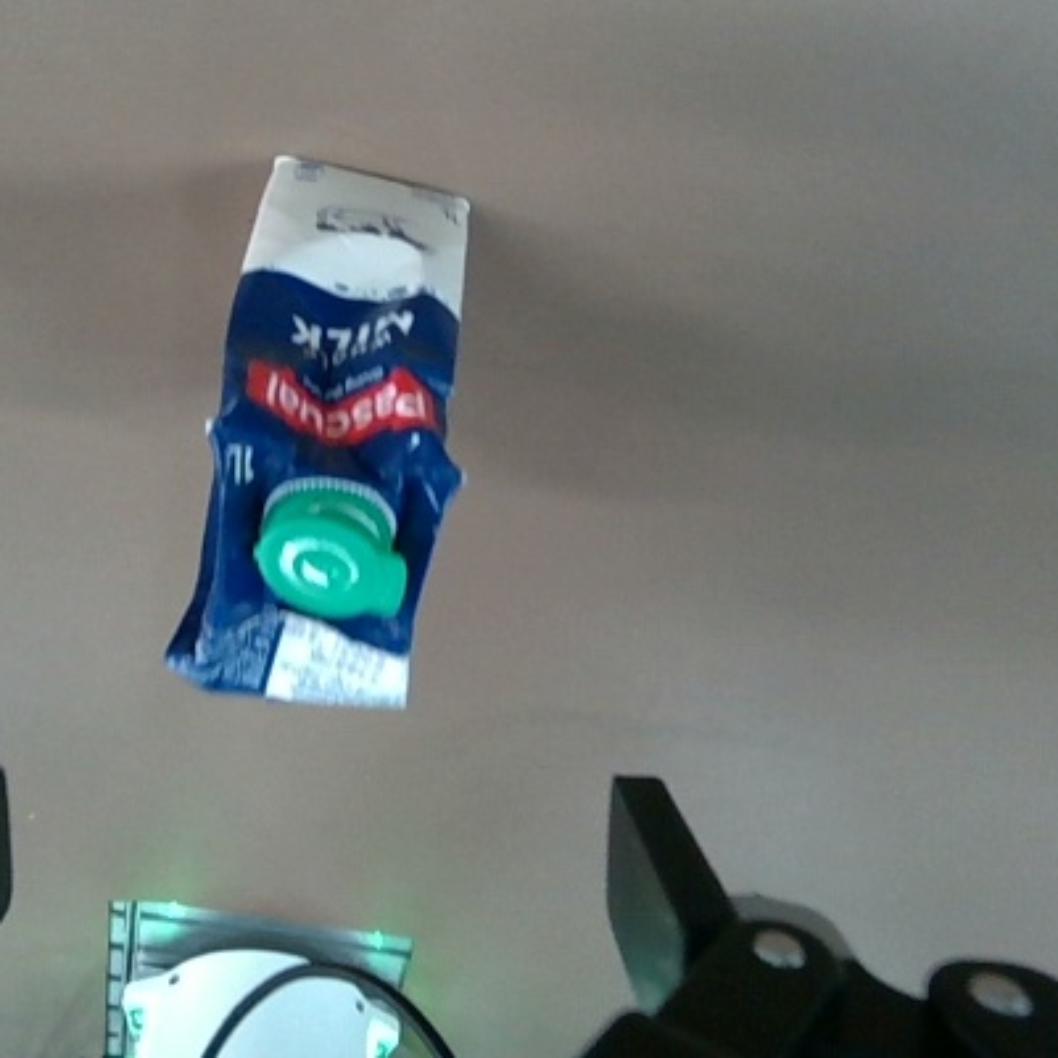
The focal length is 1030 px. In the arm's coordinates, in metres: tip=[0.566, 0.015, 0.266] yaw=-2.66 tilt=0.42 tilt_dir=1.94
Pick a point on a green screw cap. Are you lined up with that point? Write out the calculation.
Green screw cap: pixel (331, 563)
Going straight down, the gripper lands at: (349, 529)
Gap right in the image ≈ -0.004 m
Gap up in the image ≈ -0.010 m
Image right, in the arm's axes = (cos(yaw), sin(yaw)) = (cos(-2.66), sin(-2.66)) = (-0.886, -0.463)
Image up, in the arm's axes = (-sin(yaw), cos(yaw)) = (0.463, -0.886)
Move = gap right × image right + gap up × image up = -0.004 × (-0.886, -0.463) + (-0.010) × (0.463, -0.886) = (-0.001, 0.011) m
Target = tip + move = (0.566, 0.015) + (-0.001, 0.011) = (0.565, 0.026) m
Distance to move = √((-0.001)² + 0.011²) = 0.011 m
Lined up (within 0.02 m)? 0.011 < 0.02, so yes
